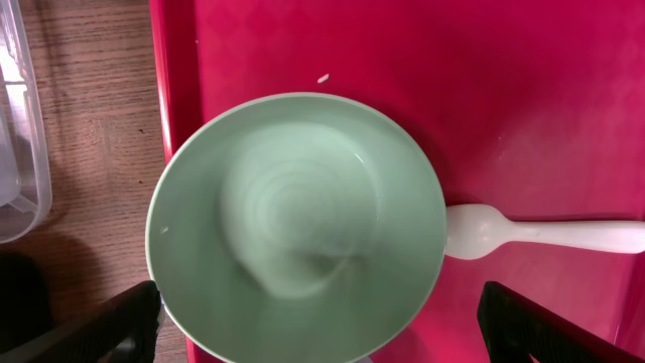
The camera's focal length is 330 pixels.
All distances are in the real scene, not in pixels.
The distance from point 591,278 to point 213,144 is 25.4 cm.
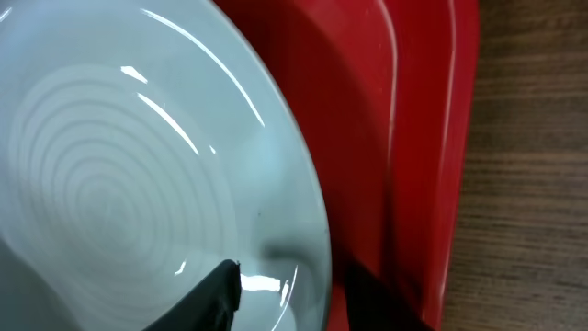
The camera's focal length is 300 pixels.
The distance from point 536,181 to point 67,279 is 18.4 cm.
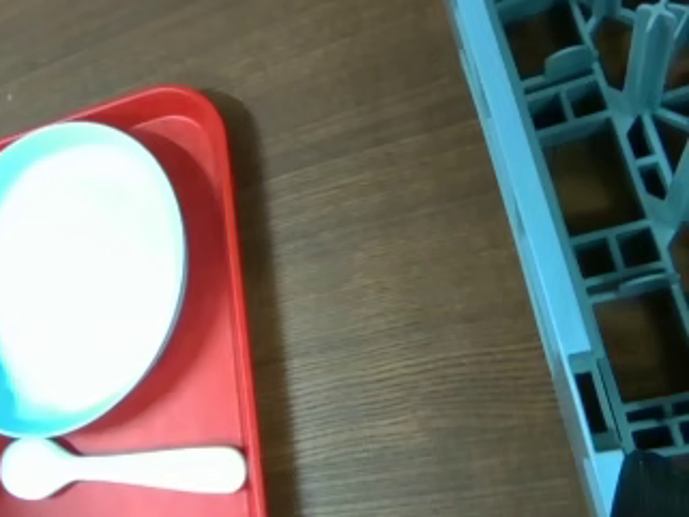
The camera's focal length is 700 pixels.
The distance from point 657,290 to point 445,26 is 17.0 cm.
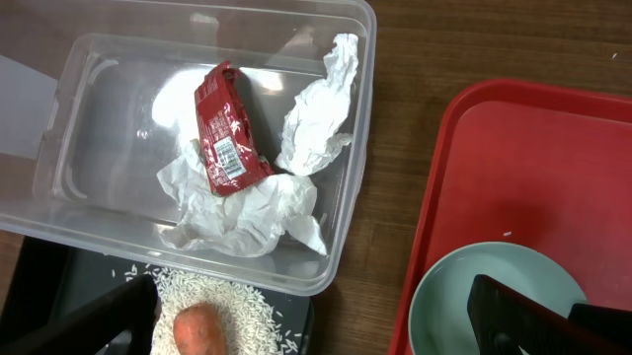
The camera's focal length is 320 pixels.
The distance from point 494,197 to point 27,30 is 43.2 cm.
